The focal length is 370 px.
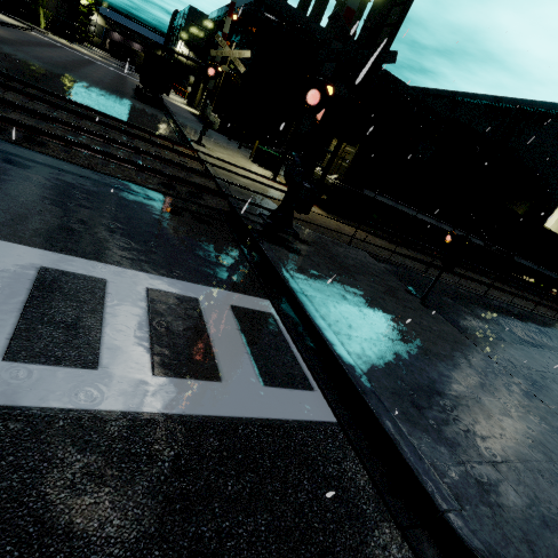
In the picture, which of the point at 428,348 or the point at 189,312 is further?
the point at 428,348

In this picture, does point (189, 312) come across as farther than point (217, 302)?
No

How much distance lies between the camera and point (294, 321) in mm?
6512

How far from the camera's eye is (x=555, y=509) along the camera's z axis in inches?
185

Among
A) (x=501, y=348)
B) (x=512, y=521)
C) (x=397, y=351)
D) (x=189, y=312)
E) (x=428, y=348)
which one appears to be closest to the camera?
(x=512, y=521)

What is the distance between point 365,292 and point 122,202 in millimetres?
6113

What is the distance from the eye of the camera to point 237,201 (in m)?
11.7

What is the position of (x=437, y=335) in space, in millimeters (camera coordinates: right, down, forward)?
(3693, 1329, 8696)

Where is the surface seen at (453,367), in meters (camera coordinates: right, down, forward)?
(3.44, 1.76, 7.37)

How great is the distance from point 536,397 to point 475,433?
3636mm

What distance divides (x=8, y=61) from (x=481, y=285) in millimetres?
26454

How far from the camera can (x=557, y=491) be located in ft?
16.7

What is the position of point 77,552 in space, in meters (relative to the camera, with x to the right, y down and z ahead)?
(-1.33, 1.80, 2.36)

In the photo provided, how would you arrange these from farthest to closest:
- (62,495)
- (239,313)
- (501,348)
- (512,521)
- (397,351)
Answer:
(501,348) > (397,351) > (239,313) > (512,521) > (62,495)

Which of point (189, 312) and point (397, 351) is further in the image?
point (397, 351)

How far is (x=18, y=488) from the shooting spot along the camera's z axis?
8.25 feet

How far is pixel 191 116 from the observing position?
111ft

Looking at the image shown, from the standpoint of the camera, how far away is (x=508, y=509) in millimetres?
4283

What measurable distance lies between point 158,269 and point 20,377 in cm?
311

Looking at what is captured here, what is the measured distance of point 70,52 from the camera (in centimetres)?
4364

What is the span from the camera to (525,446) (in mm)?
5807

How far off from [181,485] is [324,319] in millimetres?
4081

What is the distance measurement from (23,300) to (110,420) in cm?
193
